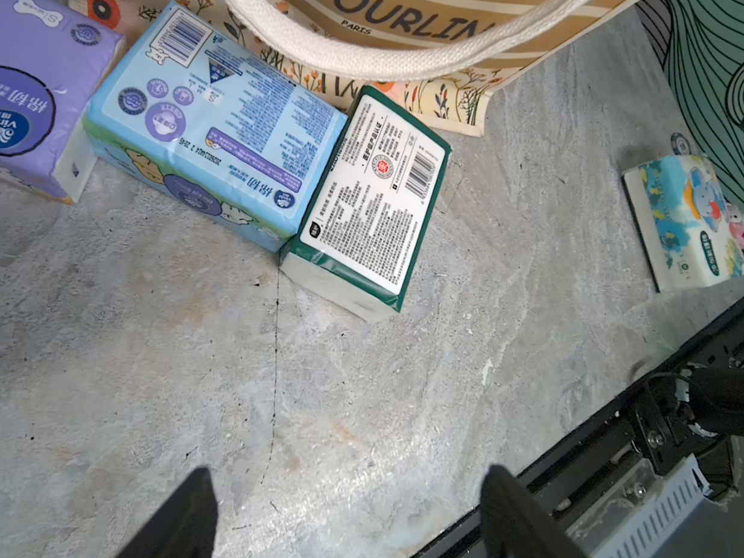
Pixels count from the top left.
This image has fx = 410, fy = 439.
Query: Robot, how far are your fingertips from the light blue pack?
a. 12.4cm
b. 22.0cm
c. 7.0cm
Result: b
